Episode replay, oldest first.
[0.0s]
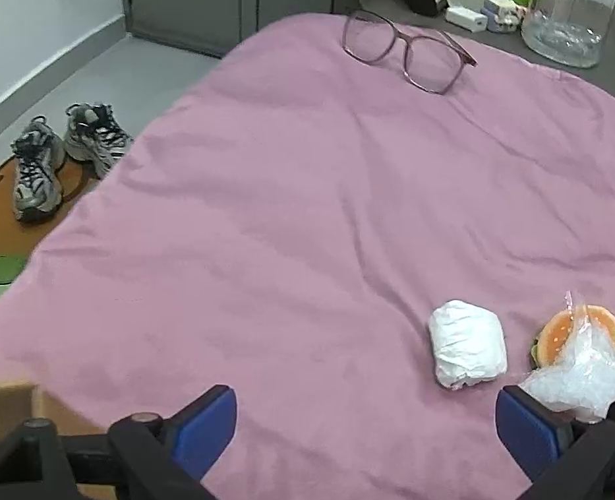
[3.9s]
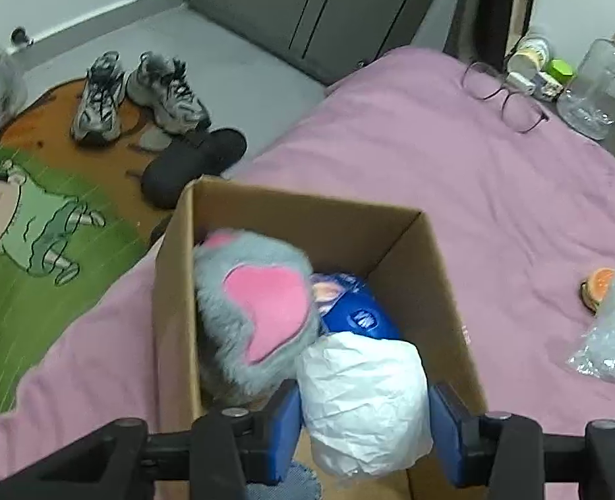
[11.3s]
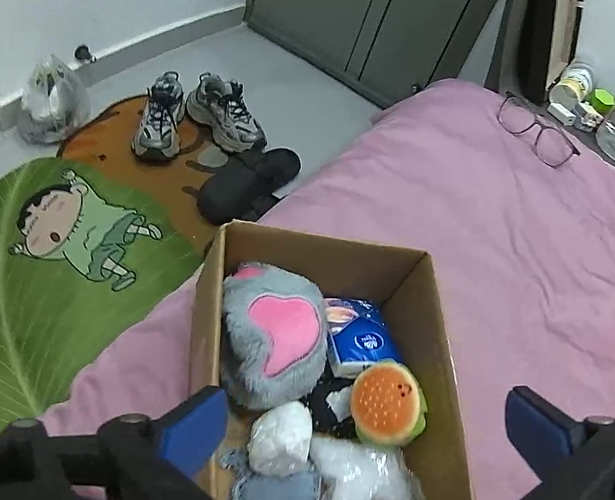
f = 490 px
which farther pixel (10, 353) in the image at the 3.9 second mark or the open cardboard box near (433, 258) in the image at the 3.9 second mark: Pixel (10, 353) in the image at the 3.9 second mark.
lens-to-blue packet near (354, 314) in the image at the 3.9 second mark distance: 12.6 in.
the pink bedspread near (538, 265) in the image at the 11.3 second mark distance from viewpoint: 20.1 in.
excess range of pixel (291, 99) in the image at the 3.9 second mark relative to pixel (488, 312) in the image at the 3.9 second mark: 37.2 in.
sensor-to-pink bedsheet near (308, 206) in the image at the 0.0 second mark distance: 13.5 in.
